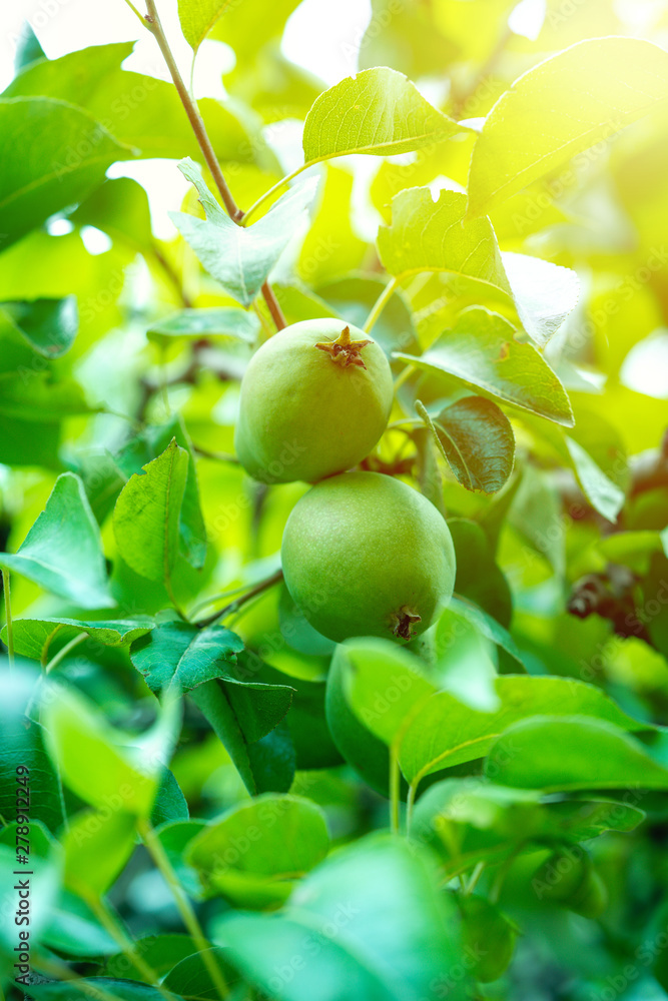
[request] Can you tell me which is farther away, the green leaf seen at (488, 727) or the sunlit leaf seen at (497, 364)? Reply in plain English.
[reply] The sunlit leaf, I'd say.
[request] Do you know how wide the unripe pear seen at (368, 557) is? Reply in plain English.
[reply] Roughly 48 millimetres.
